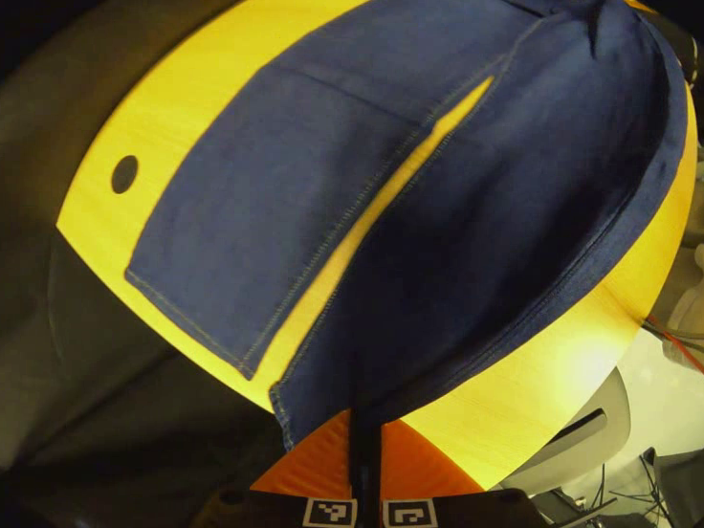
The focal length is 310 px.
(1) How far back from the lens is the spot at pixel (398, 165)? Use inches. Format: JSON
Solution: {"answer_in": 10.2}
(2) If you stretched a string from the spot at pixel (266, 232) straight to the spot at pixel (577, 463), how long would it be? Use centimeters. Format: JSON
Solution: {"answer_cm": 105.2}
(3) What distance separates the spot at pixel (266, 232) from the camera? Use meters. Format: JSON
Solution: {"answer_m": 0.275}
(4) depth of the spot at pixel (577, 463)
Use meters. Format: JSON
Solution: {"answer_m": 0.533}
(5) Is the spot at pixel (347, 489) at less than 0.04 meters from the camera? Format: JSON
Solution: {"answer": false}
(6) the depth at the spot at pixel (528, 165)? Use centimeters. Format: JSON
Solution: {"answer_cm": 22.8}
